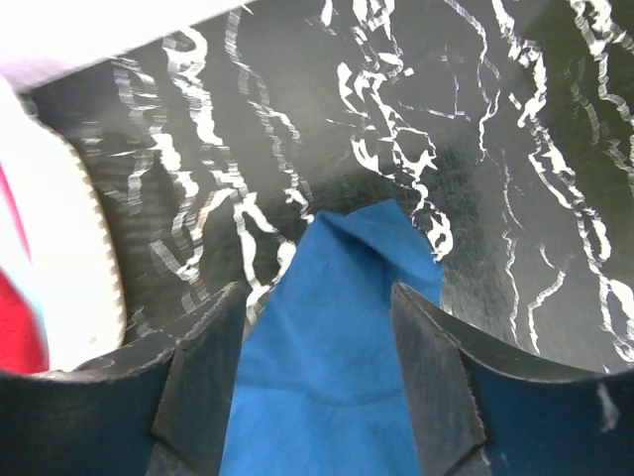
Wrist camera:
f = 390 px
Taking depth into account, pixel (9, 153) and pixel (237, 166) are 5.1 in apart.
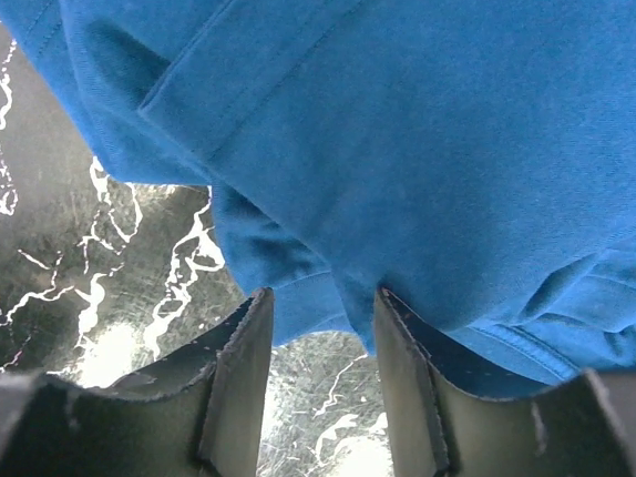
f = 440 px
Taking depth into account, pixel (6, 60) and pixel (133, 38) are 3.7 in apart.
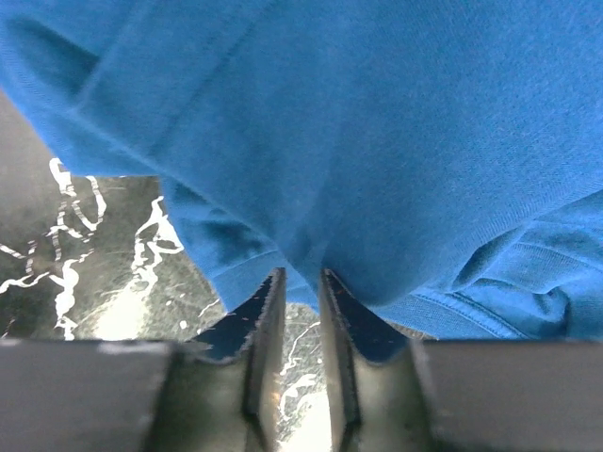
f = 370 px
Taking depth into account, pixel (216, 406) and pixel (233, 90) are 3.6 in apart.
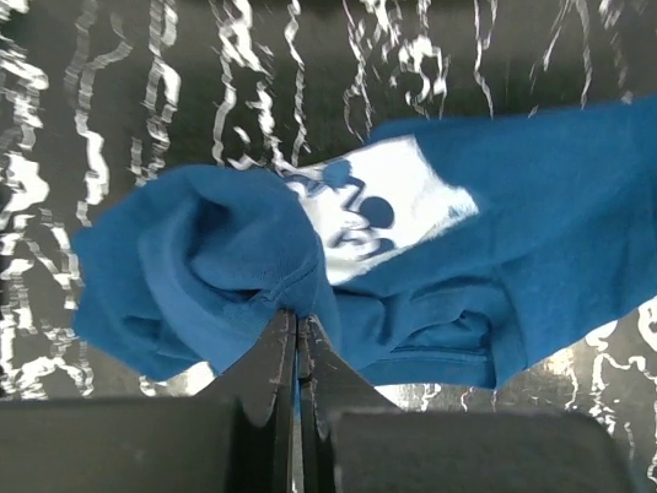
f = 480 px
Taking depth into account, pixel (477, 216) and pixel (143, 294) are 8.6 in apart.
